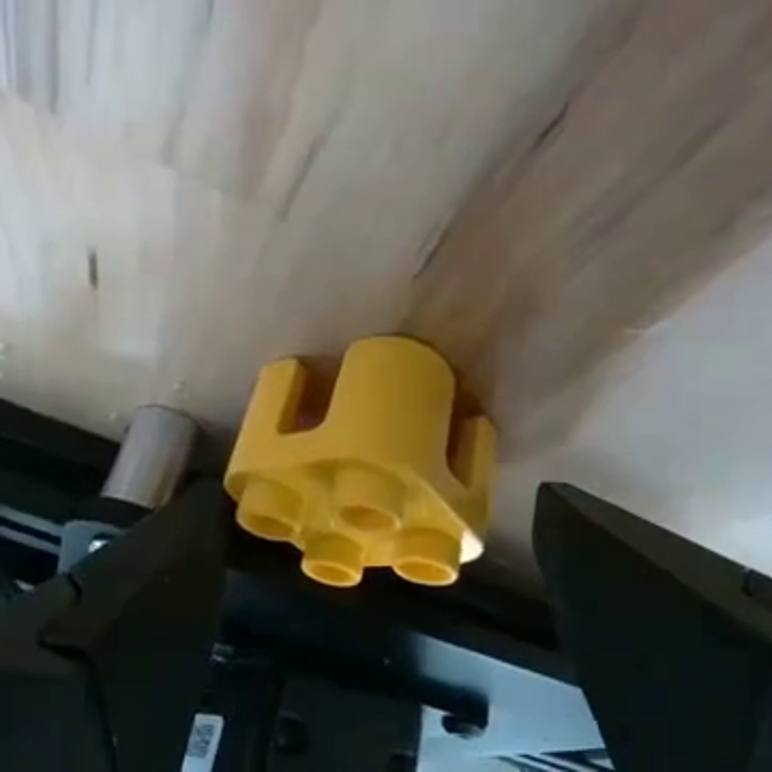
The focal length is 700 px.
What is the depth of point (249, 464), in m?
0.093
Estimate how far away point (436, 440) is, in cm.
8.8
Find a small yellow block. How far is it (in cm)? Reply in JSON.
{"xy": [363, 485], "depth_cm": 8.6}
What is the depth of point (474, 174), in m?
0.070
